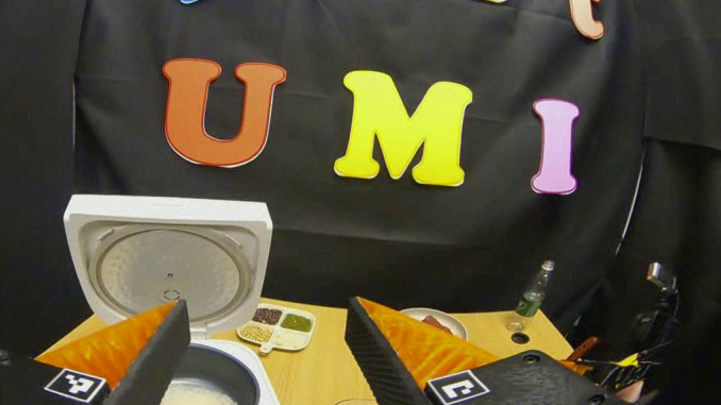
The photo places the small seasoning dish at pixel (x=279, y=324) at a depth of 67.7 centimeters.
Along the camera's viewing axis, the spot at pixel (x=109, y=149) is 70.0 centimeters out.
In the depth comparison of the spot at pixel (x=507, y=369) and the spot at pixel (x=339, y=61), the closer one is the spot at pixel (x=507, y=369).
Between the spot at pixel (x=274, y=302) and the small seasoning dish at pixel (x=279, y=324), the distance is 9.8 centimeters.
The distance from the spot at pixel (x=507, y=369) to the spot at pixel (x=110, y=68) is 97.7 centimeters.
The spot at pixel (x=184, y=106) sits 72.5 centimeters from the camera.
